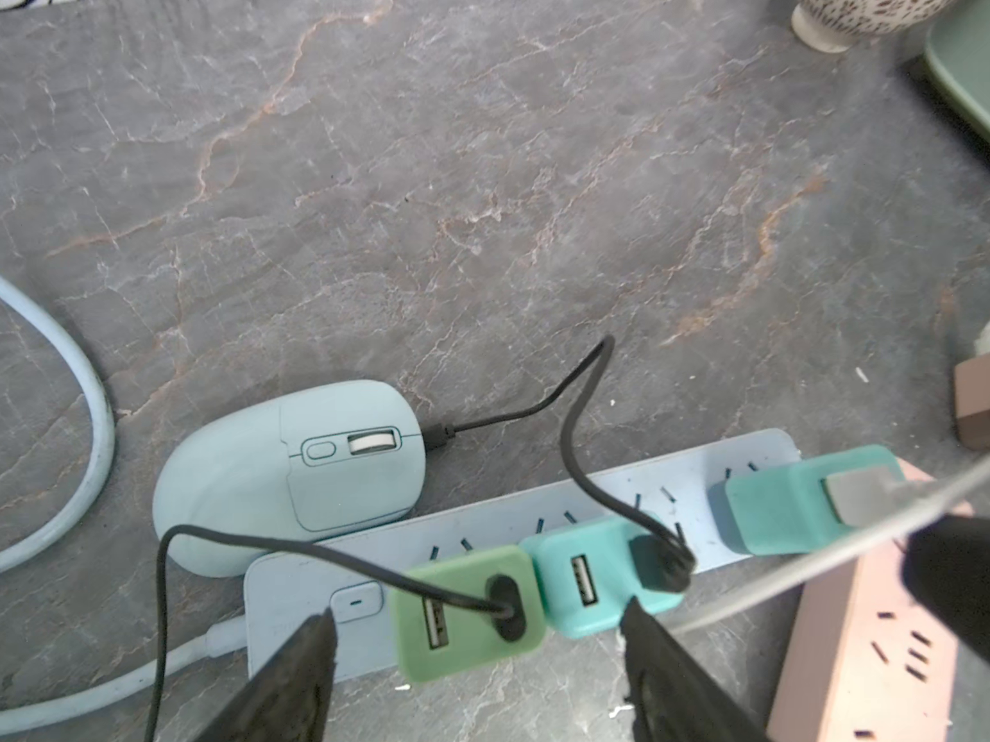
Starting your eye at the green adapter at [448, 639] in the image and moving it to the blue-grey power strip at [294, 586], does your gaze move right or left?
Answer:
left
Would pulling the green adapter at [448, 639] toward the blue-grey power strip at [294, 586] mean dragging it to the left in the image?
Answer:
yes
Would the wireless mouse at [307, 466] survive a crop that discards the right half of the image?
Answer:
yes
